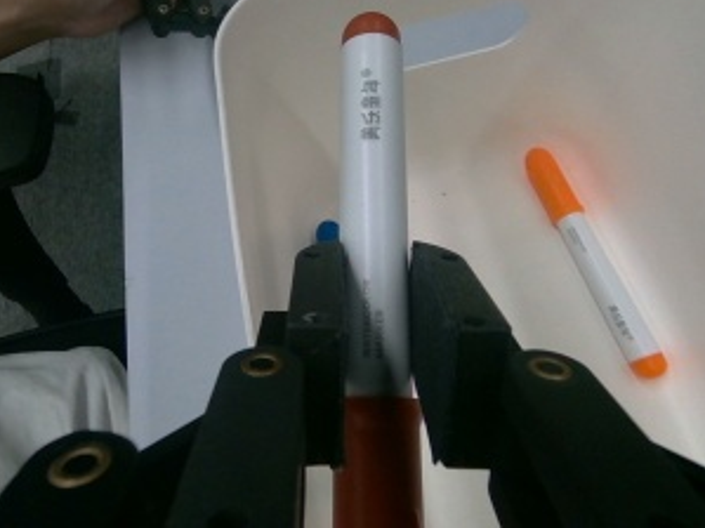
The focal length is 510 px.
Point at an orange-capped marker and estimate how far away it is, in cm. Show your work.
Position in the image: (590, 260)
Edges: (531, 149), (656, 379)
Size in the image = √((656 − 531)² + (379 − 149)²) = 262 px
Actual size ≈ 13.4 cm
Distance from the camera = focal length × actual size ÷ size in the image = 510 × 13.4 ÷ 262 = 26.1 cm
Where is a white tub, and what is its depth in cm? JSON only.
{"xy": [701, 140], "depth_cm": 20.5}
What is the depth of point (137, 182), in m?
0.333
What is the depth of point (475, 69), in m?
0.246
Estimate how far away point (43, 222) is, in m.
1.143
